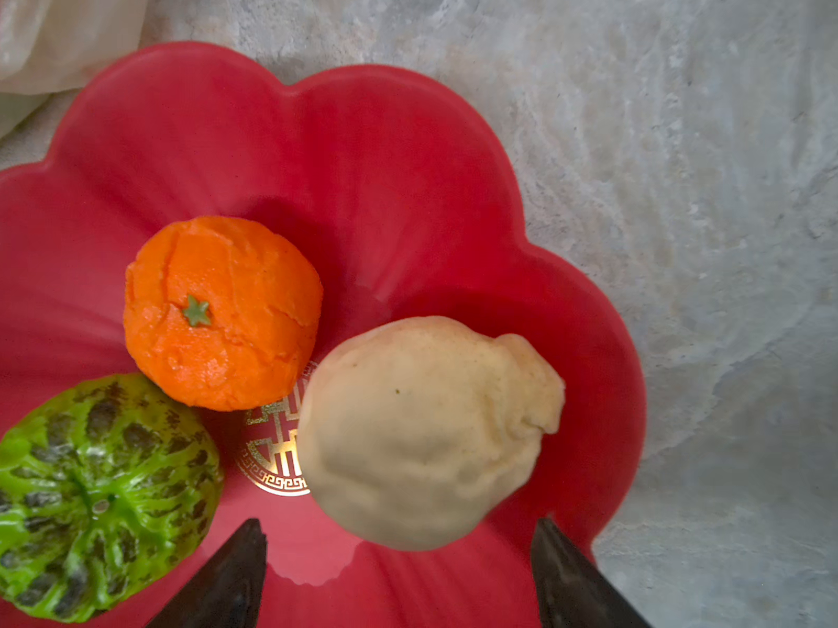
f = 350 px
direction to move the cream bulb to reach the green ball, left or right: left
To reach the red plate at pixel x=399, y=136, the green ball would have to move horizontally in the image, toward the right.
For the cream bulb versus the red plate at pixel x=399, y=136 in the camera frame, the vertical direction is down.
Vertical direction in the photo, the red plate at pixel x=399, y=136 to the green ball: down.
